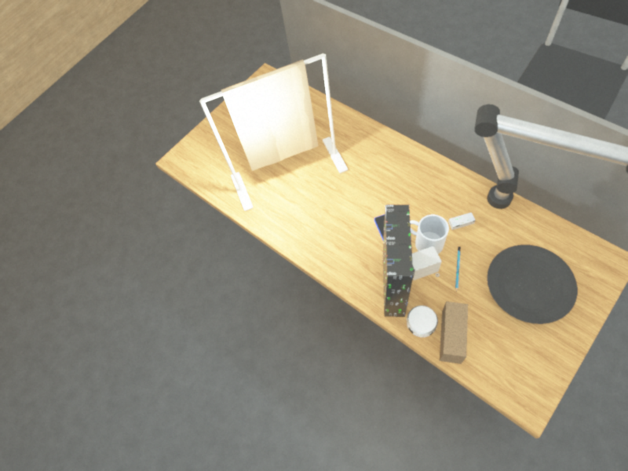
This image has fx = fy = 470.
How far is the box at pixel (x=461, y=220) located from the block at pixel (x=425, y=262)?
A) 0.90 m B) 0.22 m C) 0.35 m D) 0.56 m
Answer: B)
How far from the camera would you say the mug at pixel (x=431, y=231) is?
A) 1.46 m B) 2.41 m
Answer: A)
What's the range from the camera to the can at pixel (x=421, y=321)?
A) 1.30 m B) 0.76 m C) 0.44 m D) 2.25 m
Answer: A)
